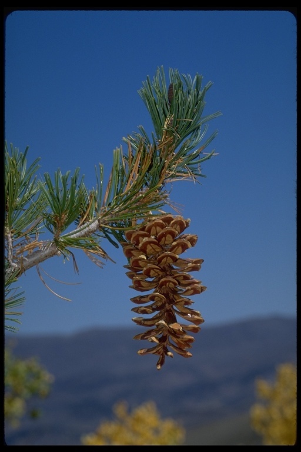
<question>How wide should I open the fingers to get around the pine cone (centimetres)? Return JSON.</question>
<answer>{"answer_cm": 6}</answer>
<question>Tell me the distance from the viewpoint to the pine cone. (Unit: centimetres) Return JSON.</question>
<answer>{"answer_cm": 59}</answer>
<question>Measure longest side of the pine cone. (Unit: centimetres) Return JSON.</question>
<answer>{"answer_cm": 11}</answer>
